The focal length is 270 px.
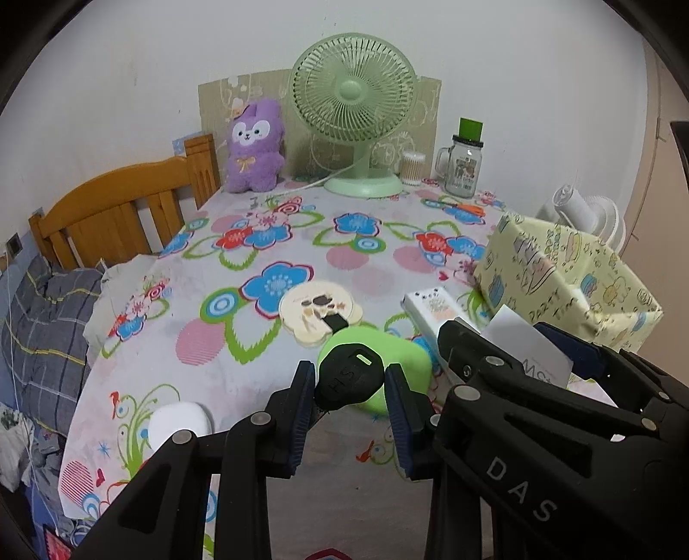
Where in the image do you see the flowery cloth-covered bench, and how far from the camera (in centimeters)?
(302, 241), 36.0 centimeters

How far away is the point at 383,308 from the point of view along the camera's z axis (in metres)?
0.266

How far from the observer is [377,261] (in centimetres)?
32.7

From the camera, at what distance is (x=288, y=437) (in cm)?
6.9

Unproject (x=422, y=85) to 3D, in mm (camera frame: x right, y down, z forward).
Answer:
(183, -527, 470)

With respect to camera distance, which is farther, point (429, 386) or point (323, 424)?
point (429, 386)

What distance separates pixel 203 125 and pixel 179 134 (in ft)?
0.243

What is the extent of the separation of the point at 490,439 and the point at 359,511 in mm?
134

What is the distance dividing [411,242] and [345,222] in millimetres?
111

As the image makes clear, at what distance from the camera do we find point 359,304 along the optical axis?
0.269m

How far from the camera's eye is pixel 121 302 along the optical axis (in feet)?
1.131

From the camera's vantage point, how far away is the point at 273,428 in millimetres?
71

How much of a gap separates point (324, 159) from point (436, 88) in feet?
1.147

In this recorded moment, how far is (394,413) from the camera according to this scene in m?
0.089

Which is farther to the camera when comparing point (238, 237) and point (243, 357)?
point (238, 237)

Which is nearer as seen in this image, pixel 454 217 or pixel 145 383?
pixel 145 383

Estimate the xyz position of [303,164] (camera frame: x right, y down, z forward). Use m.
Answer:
(-0.109, -0.343, 0.596)

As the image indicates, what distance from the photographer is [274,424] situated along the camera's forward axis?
0.236 feet
